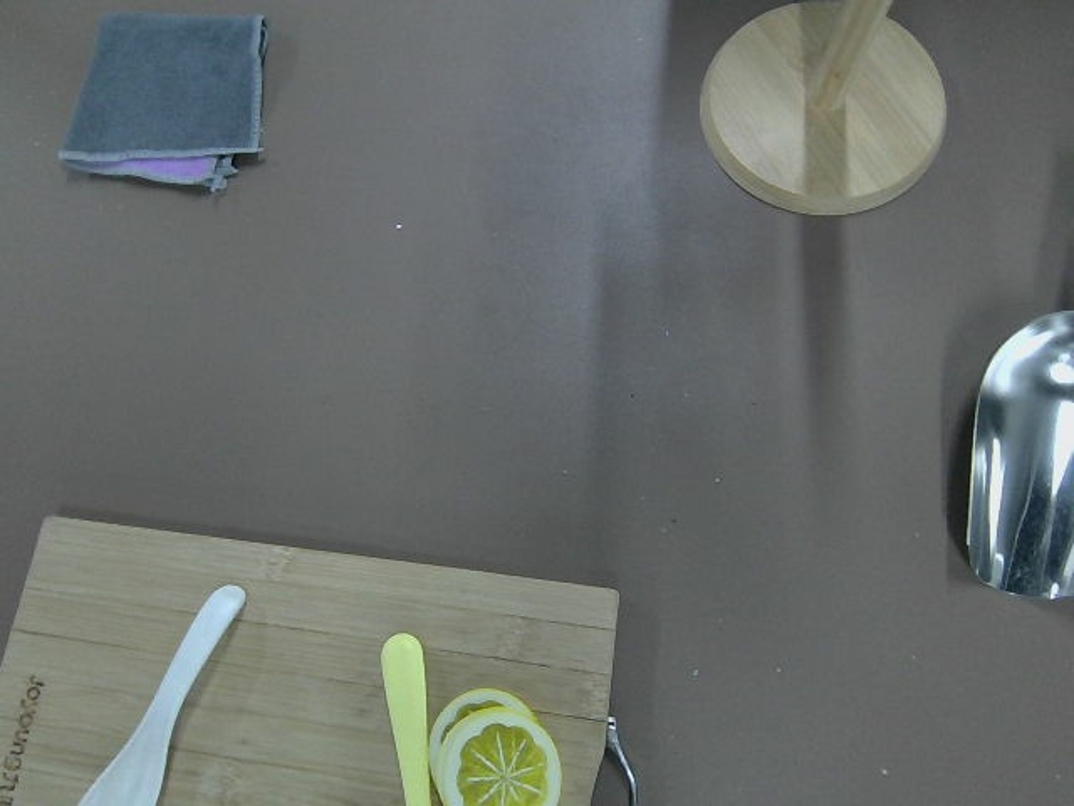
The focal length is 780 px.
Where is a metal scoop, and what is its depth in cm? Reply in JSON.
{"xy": [1019, 536], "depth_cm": 40.0}
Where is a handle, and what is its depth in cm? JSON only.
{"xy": [400, 654], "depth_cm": 39.9}
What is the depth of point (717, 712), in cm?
40.4
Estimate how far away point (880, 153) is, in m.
0.471
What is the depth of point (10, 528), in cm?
45.8
